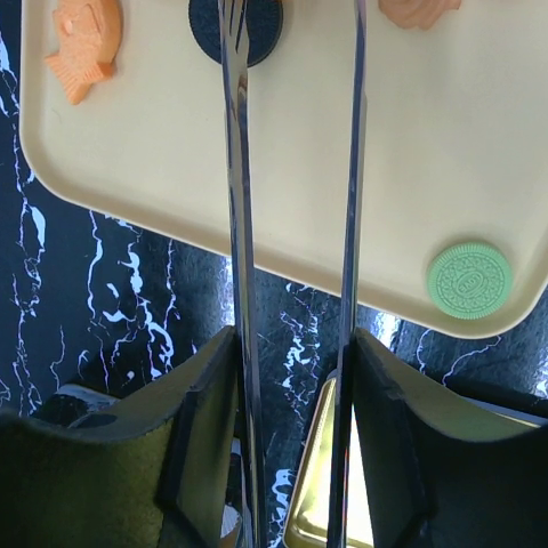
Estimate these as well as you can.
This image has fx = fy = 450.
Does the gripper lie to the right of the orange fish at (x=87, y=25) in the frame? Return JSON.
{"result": true}
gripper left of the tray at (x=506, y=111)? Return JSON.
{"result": true}
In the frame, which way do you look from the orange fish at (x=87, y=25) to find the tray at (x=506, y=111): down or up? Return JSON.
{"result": "down"}
